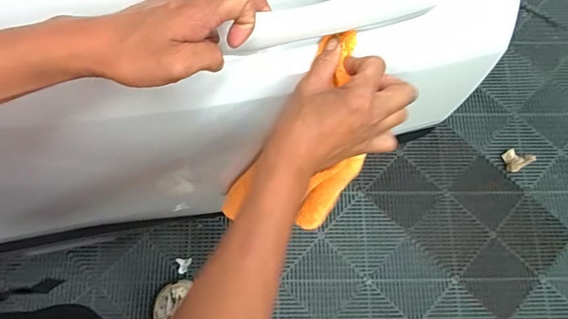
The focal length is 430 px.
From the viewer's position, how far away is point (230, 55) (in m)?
0.44

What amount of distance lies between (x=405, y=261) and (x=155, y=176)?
104.0 centimetres

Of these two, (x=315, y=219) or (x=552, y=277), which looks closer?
(x=315, y=219)

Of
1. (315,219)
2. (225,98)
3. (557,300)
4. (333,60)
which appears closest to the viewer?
(333,60)

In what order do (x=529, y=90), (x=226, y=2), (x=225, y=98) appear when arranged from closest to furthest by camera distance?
(x=226, y=2) → (x=225, y=98) → (x=529, y=90)

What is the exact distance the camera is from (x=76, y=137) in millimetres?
524

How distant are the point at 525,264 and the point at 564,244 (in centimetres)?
15.6

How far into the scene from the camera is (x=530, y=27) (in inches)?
67.47

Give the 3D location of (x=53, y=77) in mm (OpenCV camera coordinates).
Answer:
(-175, -63, 329)

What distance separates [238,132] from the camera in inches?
21.01

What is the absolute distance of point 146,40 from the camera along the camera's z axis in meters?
0.32

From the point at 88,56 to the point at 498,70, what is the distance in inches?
65.67

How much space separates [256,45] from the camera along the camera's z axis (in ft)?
1.37

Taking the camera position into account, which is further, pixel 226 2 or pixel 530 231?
pixel 530 231

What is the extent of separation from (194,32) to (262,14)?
0.09 meters

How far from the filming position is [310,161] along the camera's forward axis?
40.5 centimetres

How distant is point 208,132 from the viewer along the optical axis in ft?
1.74

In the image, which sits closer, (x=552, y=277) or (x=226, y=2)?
(x=226, y=2)

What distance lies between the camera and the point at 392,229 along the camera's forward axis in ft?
4.91

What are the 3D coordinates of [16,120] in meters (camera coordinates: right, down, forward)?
(-0.295, -0.043, 0.477)

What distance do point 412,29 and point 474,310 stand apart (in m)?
1.29

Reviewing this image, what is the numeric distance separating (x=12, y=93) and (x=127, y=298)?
122.9 centimetres

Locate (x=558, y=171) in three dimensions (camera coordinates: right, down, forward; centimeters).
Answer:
(98.6, 4.4, 155.6)
